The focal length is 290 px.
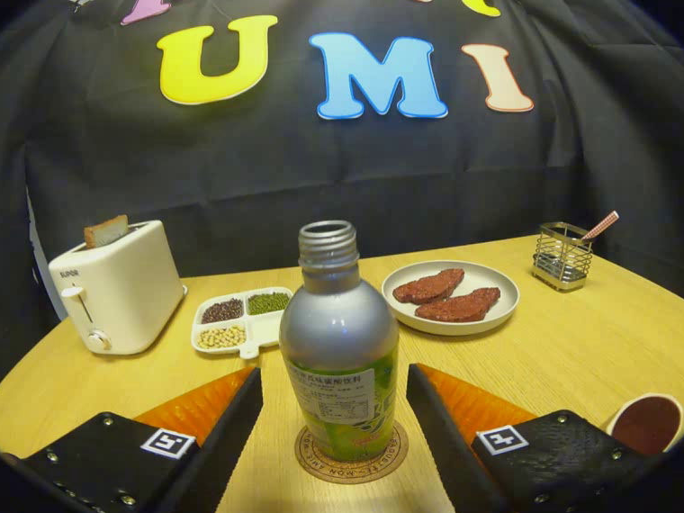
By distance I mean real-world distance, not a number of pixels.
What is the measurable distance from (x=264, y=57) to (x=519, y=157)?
29.18 inches

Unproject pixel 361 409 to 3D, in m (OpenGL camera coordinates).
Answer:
(0.010, -0.085, -0.124)

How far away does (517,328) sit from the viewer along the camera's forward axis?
0.30 meters

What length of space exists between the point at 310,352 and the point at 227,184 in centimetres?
56.7

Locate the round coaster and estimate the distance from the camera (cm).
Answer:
[351,471], 14.9 cm

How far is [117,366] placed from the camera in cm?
26.3

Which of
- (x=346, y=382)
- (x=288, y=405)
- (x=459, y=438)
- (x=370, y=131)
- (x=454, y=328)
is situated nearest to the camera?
(x=459, y=438)

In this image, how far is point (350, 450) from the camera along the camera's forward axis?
0.468 feet

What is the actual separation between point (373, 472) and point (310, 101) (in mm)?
702

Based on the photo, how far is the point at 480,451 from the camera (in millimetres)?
63

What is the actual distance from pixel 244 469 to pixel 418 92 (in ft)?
2.70

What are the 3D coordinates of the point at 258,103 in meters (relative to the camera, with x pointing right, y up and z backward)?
(-0.178, 0.381, -0.540)

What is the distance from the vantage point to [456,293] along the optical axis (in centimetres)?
39.9

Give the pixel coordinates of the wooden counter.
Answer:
(588, 344)

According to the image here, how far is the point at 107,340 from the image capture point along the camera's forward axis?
261 millimetres

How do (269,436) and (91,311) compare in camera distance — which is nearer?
(269,436)

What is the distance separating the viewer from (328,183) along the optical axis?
24.60 inches

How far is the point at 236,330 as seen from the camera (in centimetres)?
34.4

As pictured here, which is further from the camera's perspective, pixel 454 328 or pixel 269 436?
pixel 454 328
